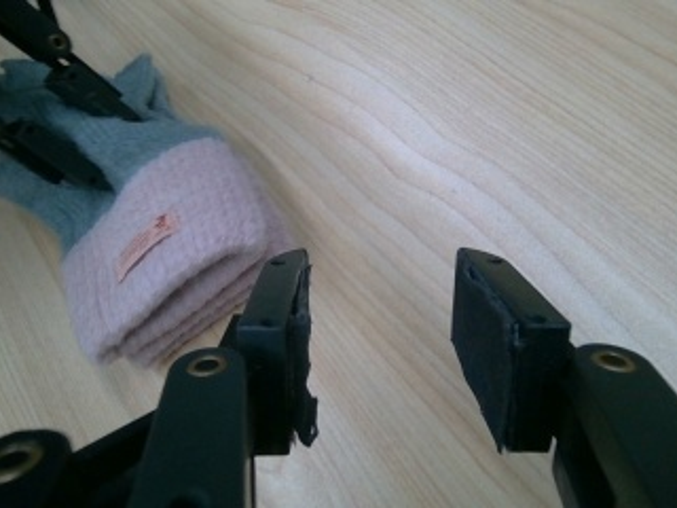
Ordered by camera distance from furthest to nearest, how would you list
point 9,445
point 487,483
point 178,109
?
1. point 178,109
2. point 487,483
3. point 9,445

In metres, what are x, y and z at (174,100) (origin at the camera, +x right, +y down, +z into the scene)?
(-0.082, -0.077, 0.230)

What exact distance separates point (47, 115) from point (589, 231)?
0.730ft

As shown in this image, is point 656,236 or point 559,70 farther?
point 559,70

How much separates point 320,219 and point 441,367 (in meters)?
0.077

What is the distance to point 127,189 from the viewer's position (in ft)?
0.576

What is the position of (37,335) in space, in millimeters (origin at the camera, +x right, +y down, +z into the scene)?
(-130, 35, 198)

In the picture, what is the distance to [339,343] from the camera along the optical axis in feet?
0.576

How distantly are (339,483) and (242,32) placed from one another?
0.713ft

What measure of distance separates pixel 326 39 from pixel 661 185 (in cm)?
16.3

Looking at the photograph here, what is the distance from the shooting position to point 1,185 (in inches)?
8.13

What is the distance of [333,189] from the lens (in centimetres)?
19.9

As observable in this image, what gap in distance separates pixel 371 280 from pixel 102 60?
195mm

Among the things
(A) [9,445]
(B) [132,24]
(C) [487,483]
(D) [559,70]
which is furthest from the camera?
(B) [132,24]

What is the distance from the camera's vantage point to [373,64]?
8.61 inches

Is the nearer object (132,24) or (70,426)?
(70,426)

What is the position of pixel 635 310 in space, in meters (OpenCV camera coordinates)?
(0.106, 0.020, 0.162)

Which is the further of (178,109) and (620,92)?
(178,109)

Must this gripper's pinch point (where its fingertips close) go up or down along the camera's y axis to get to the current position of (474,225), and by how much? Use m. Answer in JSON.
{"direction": "up", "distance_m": 0.020}

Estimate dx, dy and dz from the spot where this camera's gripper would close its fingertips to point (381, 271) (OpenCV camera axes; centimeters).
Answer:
(0.7, -0.1, 7.0)

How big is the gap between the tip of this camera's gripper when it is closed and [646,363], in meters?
0.058

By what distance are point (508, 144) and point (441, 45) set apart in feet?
0.204

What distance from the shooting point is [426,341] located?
17.0 cm

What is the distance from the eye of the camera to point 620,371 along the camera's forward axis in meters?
0.065

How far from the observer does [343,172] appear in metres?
0.201

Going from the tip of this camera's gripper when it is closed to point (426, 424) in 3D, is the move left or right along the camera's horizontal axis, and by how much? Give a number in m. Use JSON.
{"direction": "right", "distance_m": 0.021}

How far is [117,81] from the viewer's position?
0.721ft
